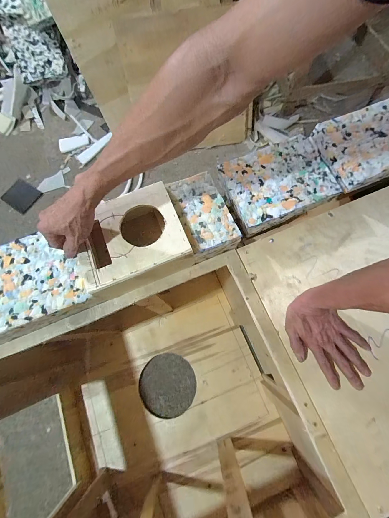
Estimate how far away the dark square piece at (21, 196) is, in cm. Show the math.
Opposite edges: (31, 185), (11, 207)
Actual span: about 15.2 cm
Span in pixels = sqrt((31 - 11)^2 + (207 - 185)^2) = 30 px
Focal length: about 240 px
Depth = focal length * actual span / span in pixels = 240 * 15.2 / 30 = 121.6 cm
